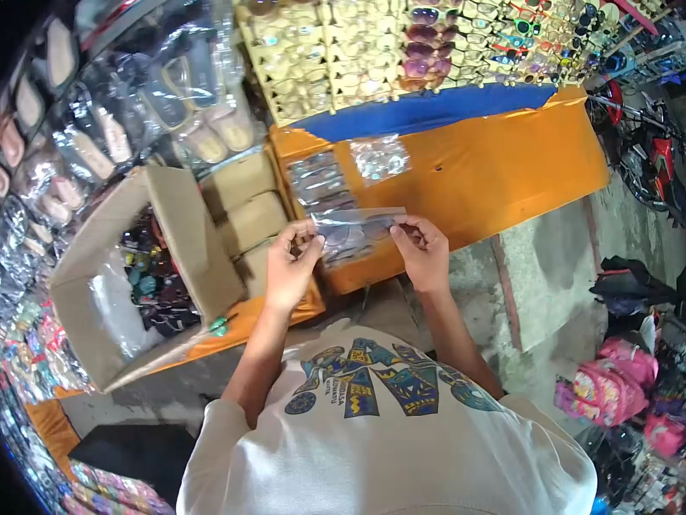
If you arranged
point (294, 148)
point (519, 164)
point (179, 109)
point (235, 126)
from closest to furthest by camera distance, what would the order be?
point (179, 109) < point (235, 126) < point (294, 148) < point (519, 164)

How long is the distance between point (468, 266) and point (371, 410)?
1.440 m

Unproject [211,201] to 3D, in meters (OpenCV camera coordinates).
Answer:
(-0.365, -0.153, 0.649)

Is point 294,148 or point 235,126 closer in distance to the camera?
point 235,126

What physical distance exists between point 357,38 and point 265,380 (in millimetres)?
703

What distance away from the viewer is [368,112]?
681 millimetres

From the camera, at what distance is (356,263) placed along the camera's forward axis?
0.737m

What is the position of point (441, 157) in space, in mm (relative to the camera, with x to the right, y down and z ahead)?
(303, -316, 745)

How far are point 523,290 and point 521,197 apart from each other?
35.03 inches

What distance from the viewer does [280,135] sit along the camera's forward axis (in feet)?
2.161

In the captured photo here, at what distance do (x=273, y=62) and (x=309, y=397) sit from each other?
0.610 m

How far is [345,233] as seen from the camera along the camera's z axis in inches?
16.95

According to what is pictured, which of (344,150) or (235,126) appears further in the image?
(344,150)

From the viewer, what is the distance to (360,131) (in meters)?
0.702

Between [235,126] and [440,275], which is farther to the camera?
[235,126]

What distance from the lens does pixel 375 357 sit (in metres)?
0.322

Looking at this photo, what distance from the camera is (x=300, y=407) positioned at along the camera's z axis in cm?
22.1

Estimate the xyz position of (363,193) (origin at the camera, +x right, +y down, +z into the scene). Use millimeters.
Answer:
(56, -180, 724)

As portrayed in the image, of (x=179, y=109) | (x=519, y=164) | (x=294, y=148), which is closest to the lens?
(x=179, y=109)

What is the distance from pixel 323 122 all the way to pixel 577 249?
1.813m

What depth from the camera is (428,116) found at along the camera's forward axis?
71.5cm

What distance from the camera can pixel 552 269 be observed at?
4.354 feet

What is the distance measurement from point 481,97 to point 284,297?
2.867 ft
